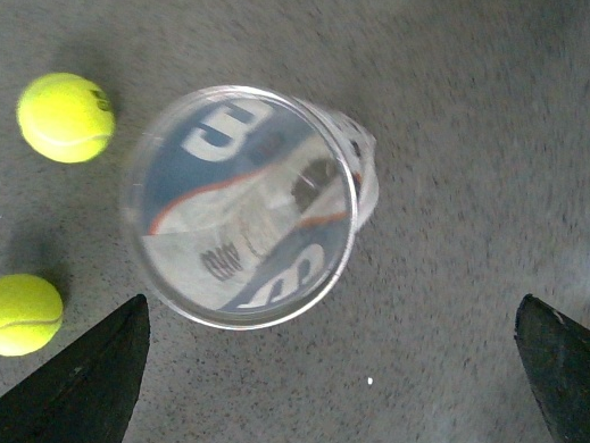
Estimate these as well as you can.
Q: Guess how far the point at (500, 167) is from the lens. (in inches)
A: about 12.4 inches
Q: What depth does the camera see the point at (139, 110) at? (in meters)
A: about 0.375 meters
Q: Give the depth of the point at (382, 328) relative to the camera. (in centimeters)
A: about 33.9 centimeters
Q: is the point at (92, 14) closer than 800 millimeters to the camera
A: yes
